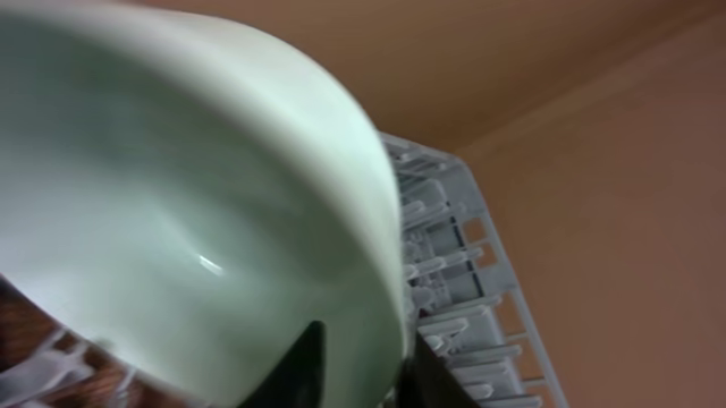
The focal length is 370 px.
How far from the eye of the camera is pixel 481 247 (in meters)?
0.455

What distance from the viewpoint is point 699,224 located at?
0.414 metres

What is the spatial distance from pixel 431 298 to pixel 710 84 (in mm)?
400

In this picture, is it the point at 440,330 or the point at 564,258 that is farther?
the point at 564,258

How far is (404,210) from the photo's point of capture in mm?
455

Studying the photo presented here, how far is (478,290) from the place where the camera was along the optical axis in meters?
0.449

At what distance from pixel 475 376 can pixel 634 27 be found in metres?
0.432

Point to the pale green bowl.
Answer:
[170,204]

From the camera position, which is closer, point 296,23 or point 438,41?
point 296,23

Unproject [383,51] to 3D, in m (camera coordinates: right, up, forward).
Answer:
(0.020, 0.123, 0.297)

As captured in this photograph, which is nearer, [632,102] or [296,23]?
[296,23]

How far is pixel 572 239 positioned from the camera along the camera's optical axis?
48.4cm

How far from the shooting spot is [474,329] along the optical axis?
437mm

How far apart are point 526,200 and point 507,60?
8.61 inches

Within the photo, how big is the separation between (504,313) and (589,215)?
0.174 metres

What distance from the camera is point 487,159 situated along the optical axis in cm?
55.0

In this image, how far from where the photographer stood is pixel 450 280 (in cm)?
46.2

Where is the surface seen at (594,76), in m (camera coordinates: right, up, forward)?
(0.302, 0.162, 0.466)
